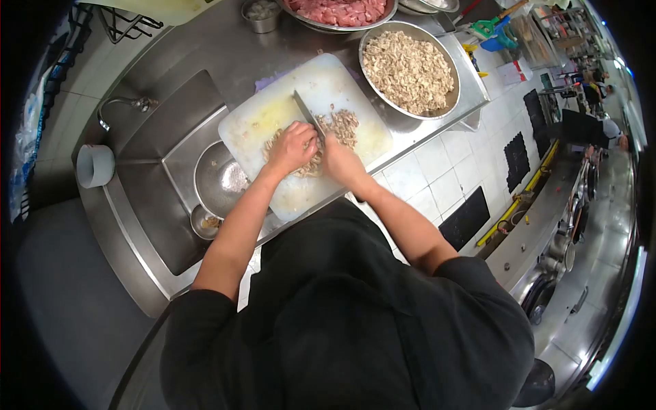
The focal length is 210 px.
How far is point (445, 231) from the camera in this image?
160.5cm

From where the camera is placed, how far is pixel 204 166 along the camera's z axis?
0.77 m

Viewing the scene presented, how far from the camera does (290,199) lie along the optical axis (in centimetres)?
55.5

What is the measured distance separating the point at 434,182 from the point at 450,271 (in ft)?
4.68

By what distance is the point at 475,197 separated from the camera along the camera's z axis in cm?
160.2

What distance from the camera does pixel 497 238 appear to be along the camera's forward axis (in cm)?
177.8

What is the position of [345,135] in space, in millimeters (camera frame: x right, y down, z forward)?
(46, -182, 530)

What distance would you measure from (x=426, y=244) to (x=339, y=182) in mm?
223

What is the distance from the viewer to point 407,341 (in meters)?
0.16

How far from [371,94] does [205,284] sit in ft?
2.04

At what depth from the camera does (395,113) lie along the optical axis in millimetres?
578

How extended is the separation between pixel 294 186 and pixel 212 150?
0.48 m

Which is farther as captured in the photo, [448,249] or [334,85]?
[334,85]

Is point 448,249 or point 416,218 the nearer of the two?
point 448,249

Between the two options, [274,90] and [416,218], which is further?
[274,90]

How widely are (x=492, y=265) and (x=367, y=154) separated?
132.4 centimetres

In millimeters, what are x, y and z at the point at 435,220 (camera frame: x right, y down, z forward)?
(897, 135, 1591)

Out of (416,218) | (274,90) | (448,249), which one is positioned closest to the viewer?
(448,249)

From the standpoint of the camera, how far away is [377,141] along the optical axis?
22.06 inches

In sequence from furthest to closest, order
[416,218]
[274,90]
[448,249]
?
1. [274,90]
2. [416,218]
3. [448,249]

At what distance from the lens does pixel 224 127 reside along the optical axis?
48.8cm

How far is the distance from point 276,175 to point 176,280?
55.9 centimetres

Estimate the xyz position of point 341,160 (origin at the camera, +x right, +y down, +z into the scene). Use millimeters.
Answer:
(29, -97, 453)
